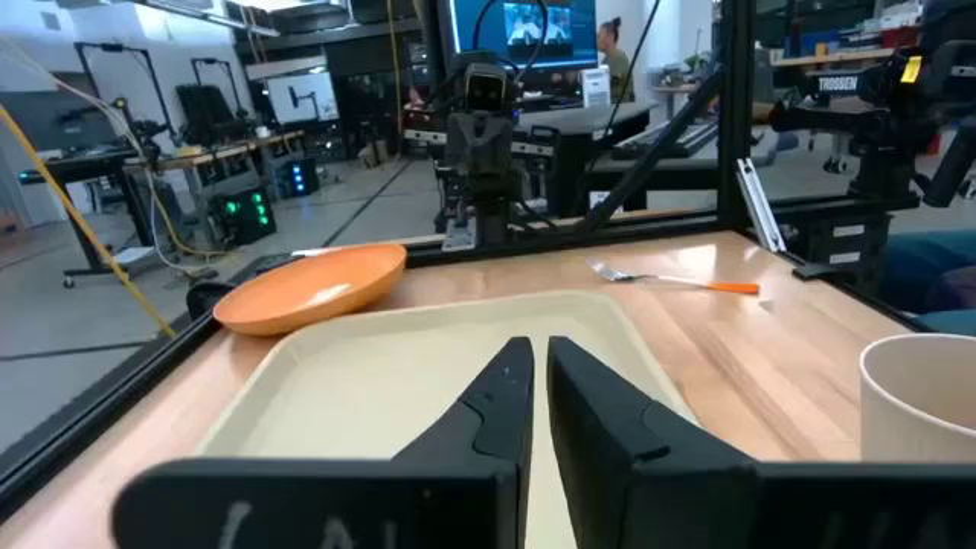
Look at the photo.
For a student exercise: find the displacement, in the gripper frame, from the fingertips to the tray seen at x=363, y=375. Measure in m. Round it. I'd say 0.14 metres to the left, 0.20 metres down and 0.32 metres forward.
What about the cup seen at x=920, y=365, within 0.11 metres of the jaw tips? no
